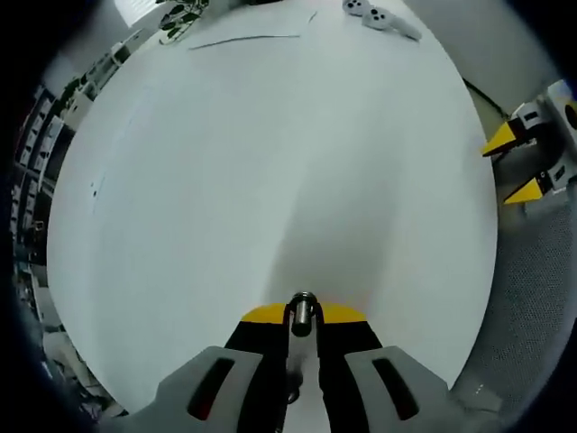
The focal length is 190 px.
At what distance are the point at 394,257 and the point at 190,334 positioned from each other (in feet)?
0.66

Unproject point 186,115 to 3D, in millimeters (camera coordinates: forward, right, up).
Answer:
(185, -142, 131)

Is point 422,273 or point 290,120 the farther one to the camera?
point 290,120

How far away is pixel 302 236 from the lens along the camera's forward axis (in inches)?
5.89

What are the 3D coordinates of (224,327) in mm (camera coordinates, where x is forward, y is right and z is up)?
(138, -64, -95)

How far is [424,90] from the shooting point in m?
0.18

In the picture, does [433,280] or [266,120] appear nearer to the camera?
[433,280]

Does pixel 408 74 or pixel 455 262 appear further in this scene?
pixel 408 74

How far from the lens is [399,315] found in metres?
0.13

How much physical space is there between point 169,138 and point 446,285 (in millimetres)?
345

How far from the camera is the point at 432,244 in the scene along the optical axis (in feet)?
0.47

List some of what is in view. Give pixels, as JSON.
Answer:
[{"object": "washer", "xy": [303, 316]}]

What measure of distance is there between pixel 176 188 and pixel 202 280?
97 millimetres

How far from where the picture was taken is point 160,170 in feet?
0.56

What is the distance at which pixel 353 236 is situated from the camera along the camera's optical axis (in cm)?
14.7

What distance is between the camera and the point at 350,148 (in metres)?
0.16

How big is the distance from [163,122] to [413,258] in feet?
1.09

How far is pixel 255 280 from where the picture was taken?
145mm
